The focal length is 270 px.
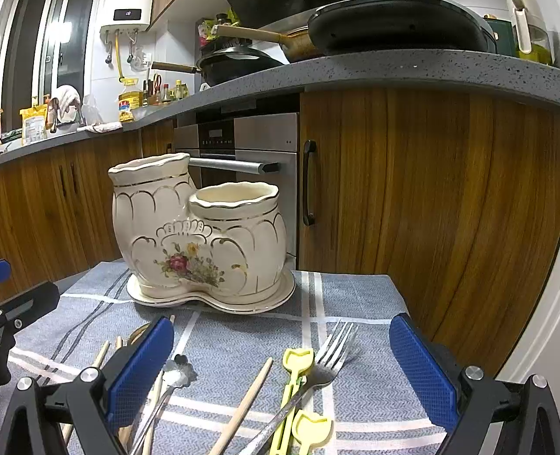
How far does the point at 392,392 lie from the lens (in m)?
0.16

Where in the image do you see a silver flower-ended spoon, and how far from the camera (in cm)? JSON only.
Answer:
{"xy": [178, 375], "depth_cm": 17.9}

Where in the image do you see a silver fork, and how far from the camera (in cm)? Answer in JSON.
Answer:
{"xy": [282, 416], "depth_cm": 14.3}

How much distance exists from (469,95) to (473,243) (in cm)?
18.8

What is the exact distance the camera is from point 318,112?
0.41 metres

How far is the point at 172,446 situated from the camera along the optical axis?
4.68 inches

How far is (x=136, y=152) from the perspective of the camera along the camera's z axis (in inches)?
46.24

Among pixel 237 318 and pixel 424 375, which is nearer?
pixel 424 375

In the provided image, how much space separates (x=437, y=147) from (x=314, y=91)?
22.2 cm

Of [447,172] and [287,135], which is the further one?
[287,135]

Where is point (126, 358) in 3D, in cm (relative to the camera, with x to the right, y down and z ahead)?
(-5.2, 4.3, 7.1)

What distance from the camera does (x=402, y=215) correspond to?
35.5 centimetres

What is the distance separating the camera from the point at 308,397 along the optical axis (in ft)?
0.54

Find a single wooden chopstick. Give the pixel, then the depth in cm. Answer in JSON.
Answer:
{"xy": [234, 425], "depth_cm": 14.1}

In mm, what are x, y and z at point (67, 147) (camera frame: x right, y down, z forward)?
(-977, -389, 911)

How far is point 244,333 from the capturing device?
231 mm

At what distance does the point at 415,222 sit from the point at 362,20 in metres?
0.29

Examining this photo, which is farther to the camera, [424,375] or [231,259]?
[231,259]

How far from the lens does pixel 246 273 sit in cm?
21.8

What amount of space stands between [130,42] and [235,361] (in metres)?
2.04
